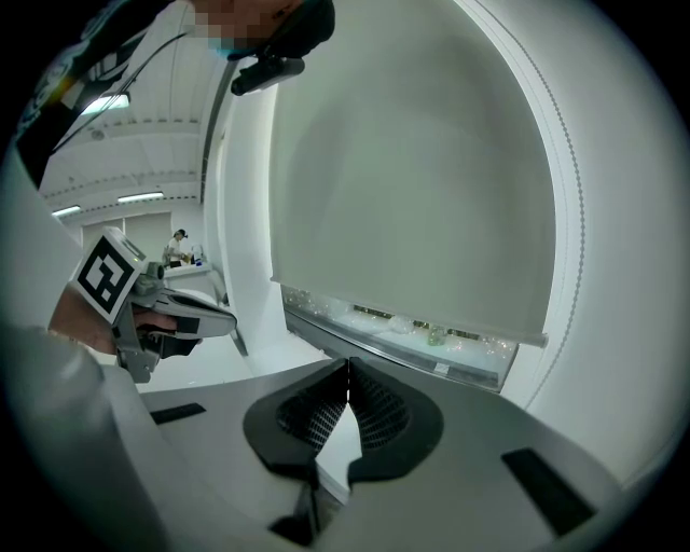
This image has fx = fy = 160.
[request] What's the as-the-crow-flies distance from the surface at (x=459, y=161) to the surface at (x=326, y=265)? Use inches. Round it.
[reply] 13 inches
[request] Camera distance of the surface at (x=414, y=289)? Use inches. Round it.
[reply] 10 inches
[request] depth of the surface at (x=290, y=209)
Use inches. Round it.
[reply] 19 inches
